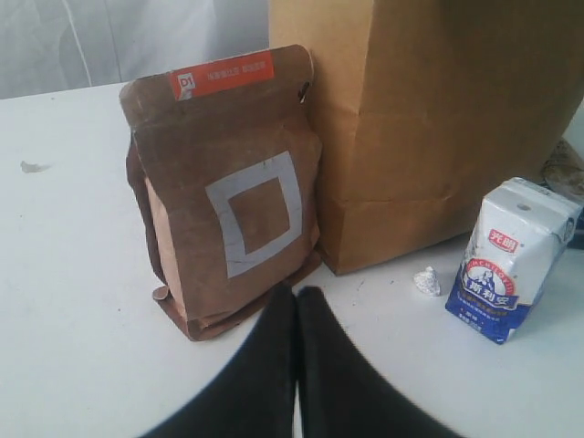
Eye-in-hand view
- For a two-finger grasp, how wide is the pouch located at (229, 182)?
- 0.110m
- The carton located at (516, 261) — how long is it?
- 0.101m
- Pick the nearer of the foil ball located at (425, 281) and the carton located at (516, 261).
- the carton
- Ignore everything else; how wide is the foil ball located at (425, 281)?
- 0.016m
